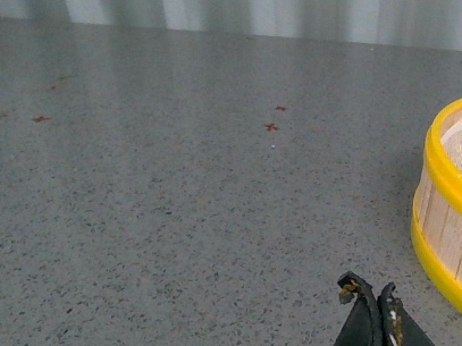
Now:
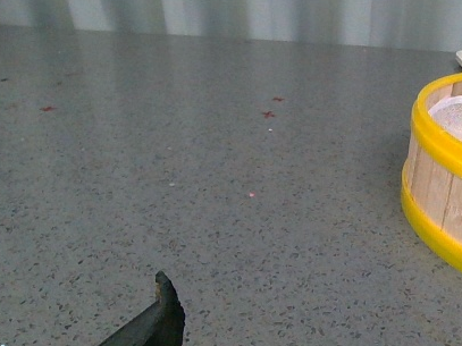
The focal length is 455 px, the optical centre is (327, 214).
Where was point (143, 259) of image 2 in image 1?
[136, 307]
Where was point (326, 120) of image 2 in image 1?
[332, 134]
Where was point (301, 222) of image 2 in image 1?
[305, 262]
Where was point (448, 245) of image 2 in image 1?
out of view
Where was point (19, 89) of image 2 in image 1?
[11, 94]
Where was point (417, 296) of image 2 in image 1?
out of view
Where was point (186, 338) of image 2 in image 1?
out of view
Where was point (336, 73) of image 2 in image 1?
[342, 76]
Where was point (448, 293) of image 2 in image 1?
out of view
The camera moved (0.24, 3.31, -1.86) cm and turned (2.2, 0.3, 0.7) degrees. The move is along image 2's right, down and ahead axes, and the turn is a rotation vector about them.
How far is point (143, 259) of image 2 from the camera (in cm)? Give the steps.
Match in image 1: (136, 307)
Lens distortion: small
With the camera's turn undone = (136, 307) rotated by (-2.2, -0.3, -0.7) degrees = (133, 328)
Parallax in y = 328 - 259 = 69 px
Pixels from centre = 328 - 214 = 114 px
Depth = (focal length * move down - pixels from centre * move ahead) / parallax = (455 * 3.31 - 114 * (-1.86)) / 69 = (1506.05 - (-212.04)) / 69 = 1718.09 / 69 = 24.9 cm
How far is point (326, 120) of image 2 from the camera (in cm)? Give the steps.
Match in image 1: (332, 134)
Lens distortion: small
With the camera's turn undone = (332, 134) rotated by (-2.2, -0.3, -0.7) degrees = (329, 152)
Parallax in y = 152 - 120 = 32 px
Pixels from centre = 152 - 214 = -62 px
Depth = (focal length * move down - pixels from centre * move ahead) / parallax = (455 * 3.31 - (-62) * (-1.86)) / 32 = (1506.05 - 115.32) / 32 = 1390.73 / 32 = 43.5 cm
